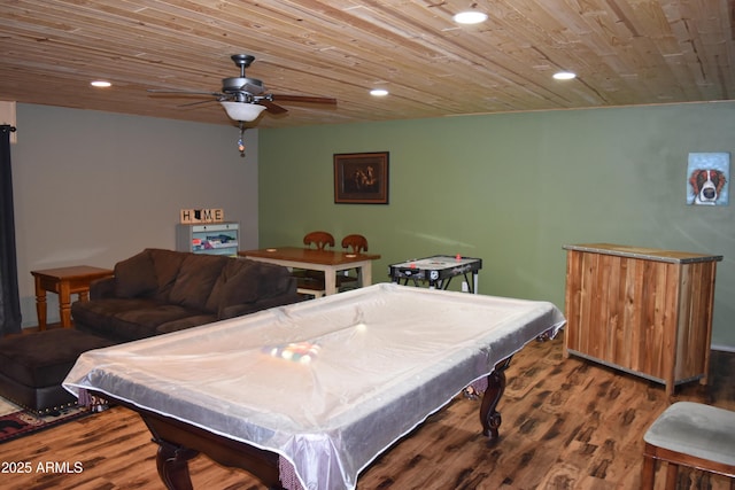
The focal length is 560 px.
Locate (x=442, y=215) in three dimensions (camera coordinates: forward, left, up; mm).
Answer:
(6547, -872, 346)

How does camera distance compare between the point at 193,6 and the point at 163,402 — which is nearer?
the point at 163,402

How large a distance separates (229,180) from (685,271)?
5666 millimetres

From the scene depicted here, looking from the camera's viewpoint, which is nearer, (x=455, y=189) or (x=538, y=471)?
(x=538, y=471)

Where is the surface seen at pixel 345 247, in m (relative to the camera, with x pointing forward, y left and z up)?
(7.11, 0.28, -0.03)

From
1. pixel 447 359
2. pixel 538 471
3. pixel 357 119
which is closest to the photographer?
pixel 447 359

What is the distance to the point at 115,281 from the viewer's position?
5.15 metres

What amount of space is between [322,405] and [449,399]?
0.58m

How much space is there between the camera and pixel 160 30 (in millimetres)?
2865

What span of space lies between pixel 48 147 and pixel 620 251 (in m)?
5.56

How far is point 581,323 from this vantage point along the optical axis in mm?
4758

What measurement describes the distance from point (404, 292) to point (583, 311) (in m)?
1.79

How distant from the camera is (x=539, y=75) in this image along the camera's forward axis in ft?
12.9

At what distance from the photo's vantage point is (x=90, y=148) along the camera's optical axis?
20.3ft

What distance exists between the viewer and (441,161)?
6492 mm

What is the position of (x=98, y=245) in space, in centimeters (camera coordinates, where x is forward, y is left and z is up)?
(631, 301, 0)

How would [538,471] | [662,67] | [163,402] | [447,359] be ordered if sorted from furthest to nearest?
[662,67]
[538,471]
[447,359]
[163,402]

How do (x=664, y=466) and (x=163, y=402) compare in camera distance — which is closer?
(x=163, y=402)

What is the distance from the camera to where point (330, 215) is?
752 centimetres

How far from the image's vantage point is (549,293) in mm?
5914

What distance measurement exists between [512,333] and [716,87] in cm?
293

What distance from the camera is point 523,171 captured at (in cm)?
596

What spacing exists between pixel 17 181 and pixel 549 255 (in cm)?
544
